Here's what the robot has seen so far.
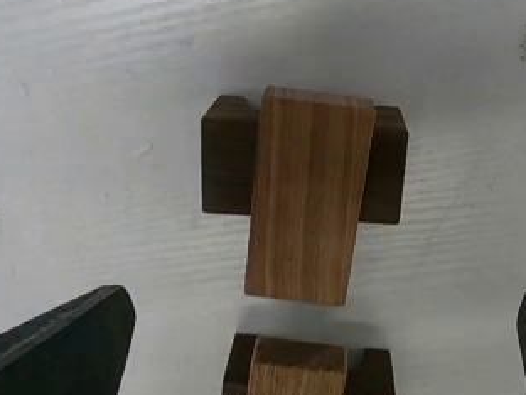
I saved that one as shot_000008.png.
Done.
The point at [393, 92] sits 21.2 cm from the camera.
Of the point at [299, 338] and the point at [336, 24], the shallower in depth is the point at [336, 24].
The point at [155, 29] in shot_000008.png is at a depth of 21.4 cm.
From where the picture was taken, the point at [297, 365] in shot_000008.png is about 20.3 cm away.
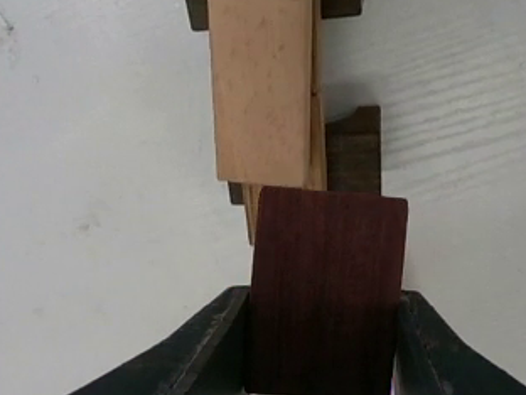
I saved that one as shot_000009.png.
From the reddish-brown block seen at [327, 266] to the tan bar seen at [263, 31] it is 9.5 cm.
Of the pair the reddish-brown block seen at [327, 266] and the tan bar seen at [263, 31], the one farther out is the tan bar.
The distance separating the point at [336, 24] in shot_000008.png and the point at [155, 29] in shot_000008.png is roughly 5.6 cm.
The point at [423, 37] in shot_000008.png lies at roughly 20.5 cm from the camera.
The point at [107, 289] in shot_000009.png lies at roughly 33.2 cm from the camera.
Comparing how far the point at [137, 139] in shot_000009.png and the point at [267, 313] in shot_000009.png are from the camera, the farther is the point at [137, 139] in shot_000009.png.
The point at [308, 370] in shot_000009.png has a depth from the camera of 13.1 cm.
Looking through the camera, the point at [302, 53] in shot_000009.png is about 20.3 cm away.
